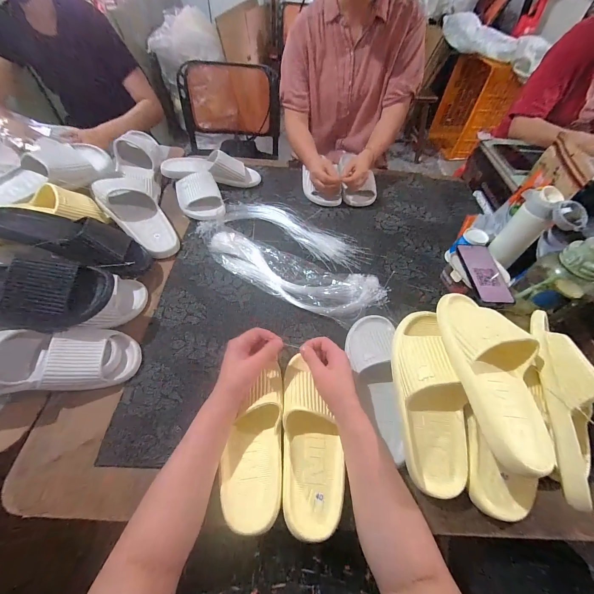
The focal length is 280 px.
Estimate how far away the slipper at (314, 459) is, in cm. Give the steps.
Opposite edges: (300, 354), (298, 539)
Physical span across the view ~ 28.7 cm
Span in pixels = sqrt((300 - 298)**2 + (539 - 354)**2) = 185 px
Depth = focal length * physical span / span in pixels = 280 * 28.7 / 185 = 43.4 cm
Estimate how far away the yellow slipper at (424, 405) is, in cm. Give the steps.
Opposite edges: (418, 312), (446, 499)
Physical span across the view ~ 28.1 cm
Span in pixels = sqrt((446 - 418)**2 + (499 - 312)**2) = 189 px
Depth = focal length * physical span / span in pixels = 280 * 28.1 / 189 = 41.6 cm
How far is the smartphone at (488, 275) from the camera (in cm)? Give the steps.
Opposite edges: (468, 245), (499, 304)
Physical span across the view ~ 14.3 cm
Span in pixels = sqrt((499 - 468)**2 + (304 - 245)**2) = 67 px
Depth = focal length * physical span / span in pixels = 280 * 14.3 / 67 = 59.8 cm
